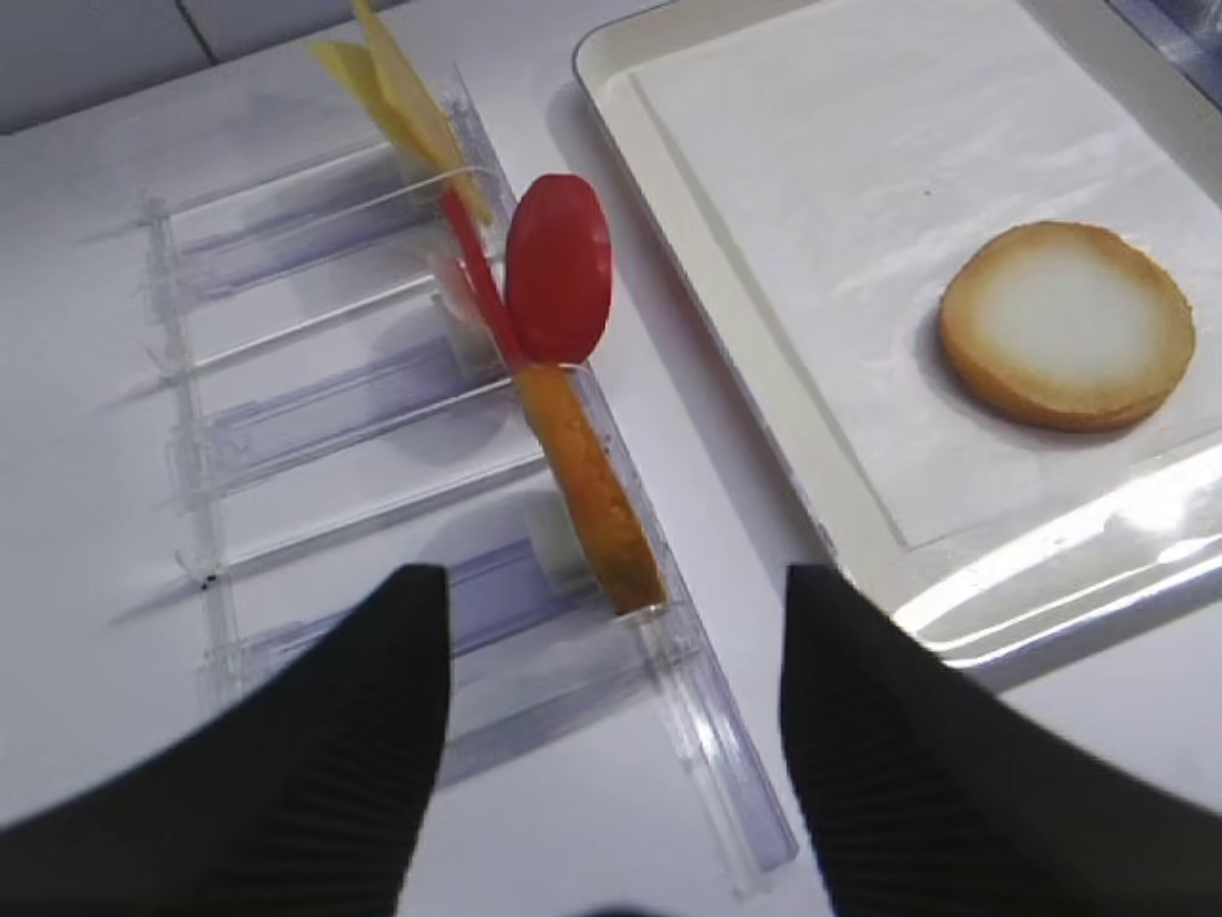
Prompt: Hey, how wide's the brown bun at (1066,329)?
Response: Approximately 9cm

Prompt: Depth to the brown bun at (1066,329), please.
Response: Approximately 38cm

